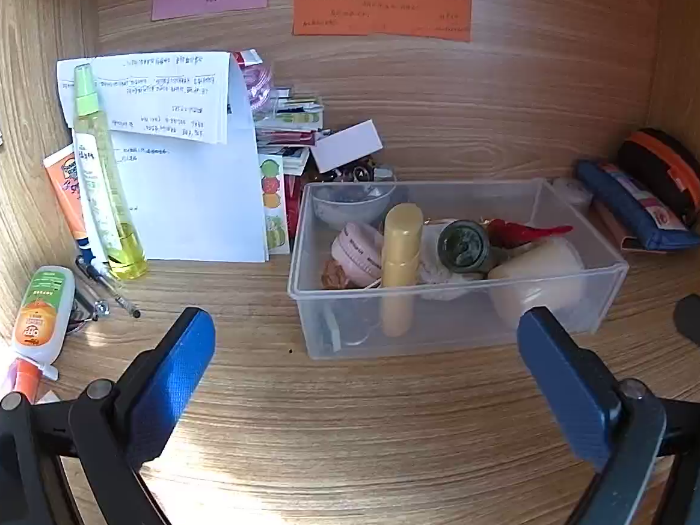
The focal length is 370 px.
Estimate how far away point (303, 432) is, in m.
0.21
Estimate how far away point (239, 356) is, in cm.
25.8
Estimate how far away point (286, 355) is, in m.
0.26
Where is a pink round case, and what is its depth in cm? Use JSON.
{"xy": [355, 252], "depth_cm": 29.8}
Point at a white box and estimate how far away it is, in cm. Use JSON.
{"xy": [346, 145], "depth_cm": 38.1}
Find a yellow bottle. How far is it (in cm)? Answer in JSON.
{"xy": [402, 269], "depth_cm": 24.3}
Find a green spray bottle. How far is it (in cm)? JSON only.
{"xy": [104, 178], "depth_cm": 27.2}
